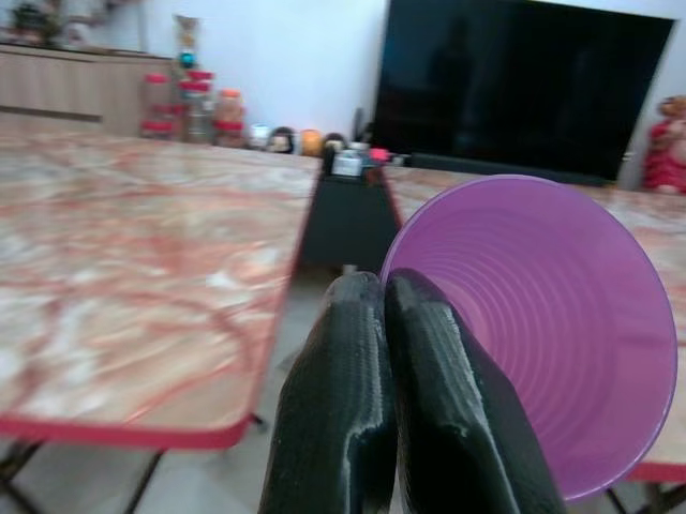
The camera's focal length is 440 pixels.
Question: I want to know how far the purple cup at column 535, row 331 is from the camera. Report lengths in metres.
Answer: 0.138 metres.

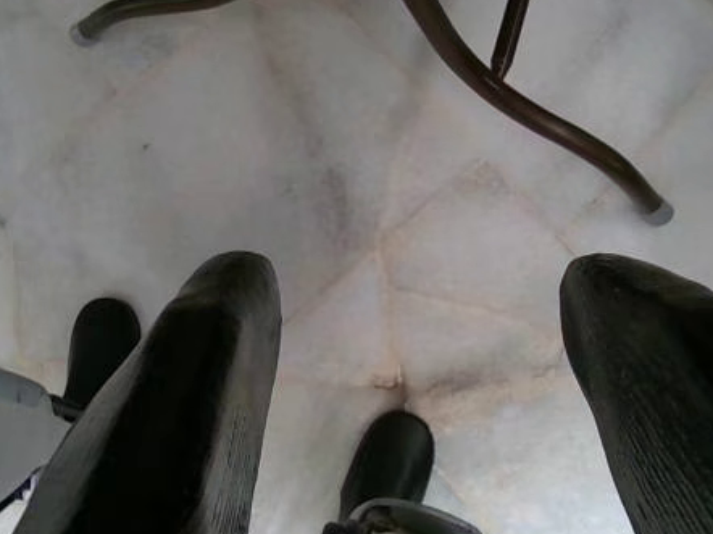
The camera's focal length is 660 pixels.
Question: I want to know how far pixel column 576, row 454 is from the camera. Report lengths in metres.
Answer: 0.635 metres.

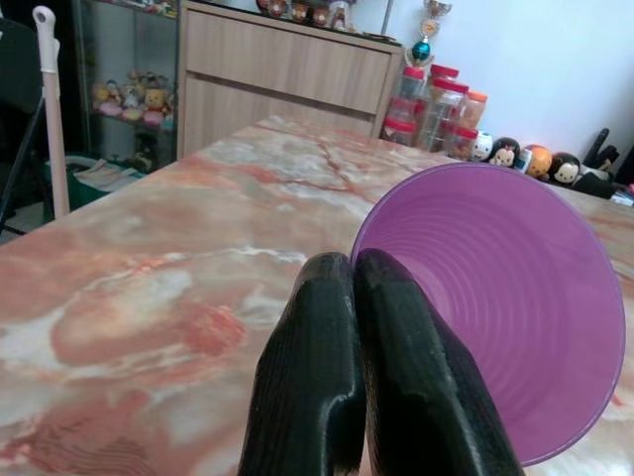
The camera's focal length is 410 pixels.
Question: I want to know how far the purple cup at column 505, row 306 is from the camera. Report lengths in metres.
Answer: 0.138 metres.

